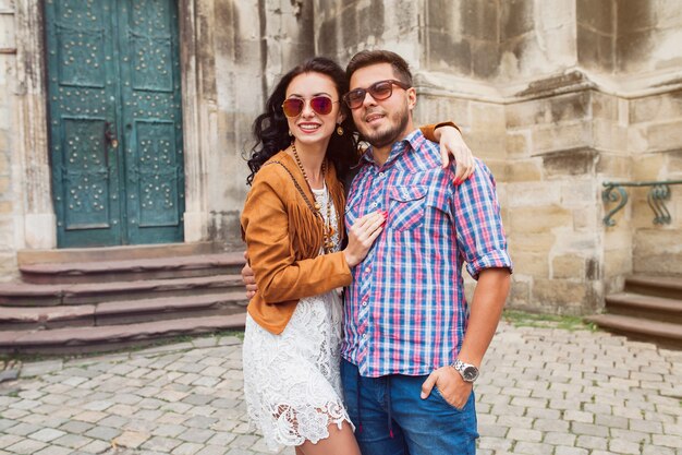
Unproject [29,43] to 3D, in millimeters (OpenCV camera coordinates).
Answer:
(-3637, -2153, 6367)

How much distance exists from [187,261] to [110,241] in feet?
4.50

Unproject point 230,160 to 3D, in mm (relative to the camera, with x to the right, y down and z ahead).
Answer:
(-1534, -922, 7555)

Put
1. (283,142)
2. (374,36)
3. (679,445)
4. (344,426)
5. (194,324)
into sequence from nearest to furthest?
1. (344,426)
2. (283,142)
3. (679,445)
4. (194,324)
5. (374,36)

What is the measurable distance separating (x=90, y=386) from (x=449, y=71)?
189 inches

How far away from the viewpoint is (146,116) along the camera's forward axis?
286 inches

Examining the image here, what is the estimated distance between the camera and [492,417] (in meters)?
3.47

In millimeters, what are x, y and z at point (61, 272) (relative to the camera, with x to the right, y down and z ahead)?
(-3037, 485, 5918)

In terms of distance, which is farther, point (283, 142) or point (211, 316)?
point (211, 316)

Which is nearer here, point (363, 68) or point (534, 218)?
point (363, 68)

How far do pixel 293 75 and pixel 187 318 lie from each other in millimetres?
4306

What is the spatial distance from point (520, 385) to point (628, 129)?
3.76 m

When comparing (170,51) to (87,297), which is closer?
(87,297)

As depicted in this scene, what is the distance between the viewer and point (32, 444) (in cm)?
327

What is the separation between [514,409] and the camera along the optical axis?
11.8 ft

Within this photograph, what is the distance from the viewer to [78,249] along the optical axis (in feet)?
21.4

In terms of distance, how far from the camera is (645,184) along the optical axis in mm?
5801

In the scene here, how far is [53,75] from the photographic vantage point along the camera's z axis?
6684 mm

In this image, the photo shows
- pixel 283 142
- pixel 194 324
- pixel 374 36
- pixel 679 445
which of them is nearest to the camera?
pixel 283 142

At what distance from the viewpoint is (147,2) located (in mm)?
7238

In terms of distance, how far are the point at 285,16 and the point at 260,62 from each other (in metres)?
0.77

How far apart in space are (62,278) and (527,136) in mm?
5453

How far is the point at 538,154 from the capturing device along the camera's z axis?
20.3 ft
